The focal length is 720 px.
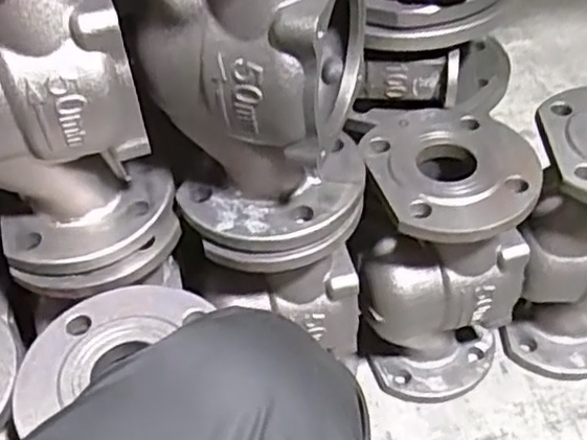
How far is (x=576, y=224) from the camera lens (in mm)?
662

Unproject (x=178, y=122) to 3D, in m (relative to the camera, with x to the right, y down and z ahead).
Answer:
(-0.086, -0.073, 0.538)

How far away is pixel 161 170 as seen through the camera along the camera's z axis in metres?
0.606

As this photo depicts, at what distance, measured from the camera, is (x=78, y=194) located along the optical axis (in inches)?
21.78

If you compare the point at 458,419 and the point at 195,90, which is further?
the point at 458,419

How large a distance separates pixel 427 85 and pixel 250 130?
0.774ft

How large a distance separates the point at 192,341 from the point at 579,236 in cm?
47.6

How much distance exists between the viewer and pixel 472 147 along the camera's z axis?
0.626 m

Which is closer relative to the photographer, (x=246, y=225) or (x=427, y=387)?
(x=246, y=225)

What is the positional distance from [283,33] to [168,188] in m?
0.202

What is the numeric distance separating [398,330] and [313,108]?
0.989ft

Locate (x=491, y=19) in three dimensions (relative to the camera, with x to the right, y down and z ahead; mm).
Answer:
(168, -171, 623)

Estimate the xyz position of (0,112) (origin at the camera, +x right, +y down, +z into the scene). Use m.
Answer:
(-0.188, -0.069, 0.457)

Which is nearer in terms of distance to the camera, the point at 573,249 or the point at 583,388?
the point at 573,249

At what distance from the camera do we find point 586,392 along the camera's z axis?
2.506 ft

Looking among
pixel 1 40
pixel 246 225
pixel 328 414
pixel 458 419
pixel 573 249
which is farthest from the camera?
pixel 458 419

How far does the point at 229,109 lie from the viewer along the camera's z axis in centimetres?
48.4

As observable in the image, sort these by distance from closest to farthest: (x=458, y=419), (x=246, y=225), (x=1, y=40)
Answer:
(x=1, y=40) → (x=246, y=225) → (x=458, y=419)

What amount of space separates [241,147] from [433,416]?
389 mm

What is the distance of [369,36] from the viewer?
1.959 feet

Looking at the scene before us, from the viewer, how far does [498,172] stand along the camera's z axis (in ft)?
1.987

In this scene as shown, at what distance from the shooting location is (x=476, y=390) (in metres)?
0.765

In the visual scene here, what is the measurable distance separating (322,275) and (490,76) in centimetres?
28.4
